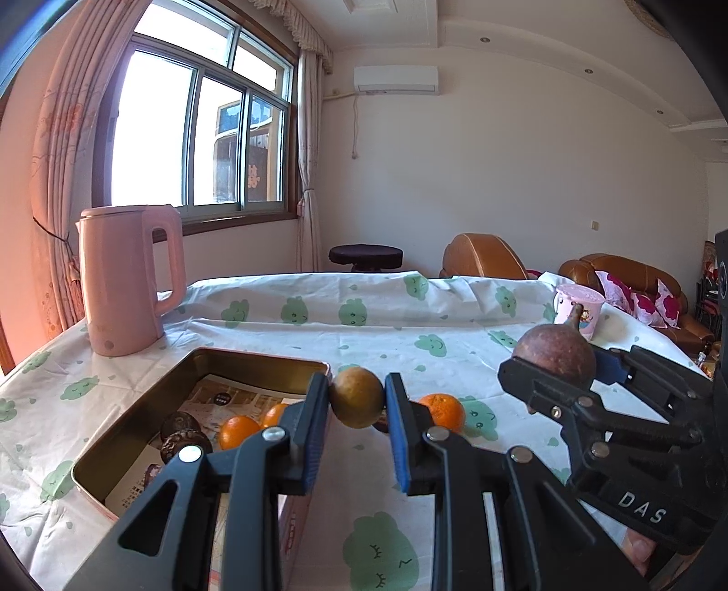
**Question:** depth of the metal tin seen at <136, 447>
In centimeters, please.
**Answer:** about 15.7 centimetres

**Question:** What's the depth of the small yellow-brown round fruit seen at <356, 397> in this frame in centimeters?
**Answer:** about 11.0 centimetres

**Question:** what depth is the spot at <525, 134> at
In centimeters, please.
**Answer:** about 185.9 centimetres

**Question:** How far away does the spot at <195, 312> sit from the point where this was shot in centimeters?
**Answer:** about 41.1 centimetres

**Question:** How far does the spot at <176, 449> lie from the point of view of this shot in centimeters?
**Answer:** about 14.9 centimetres

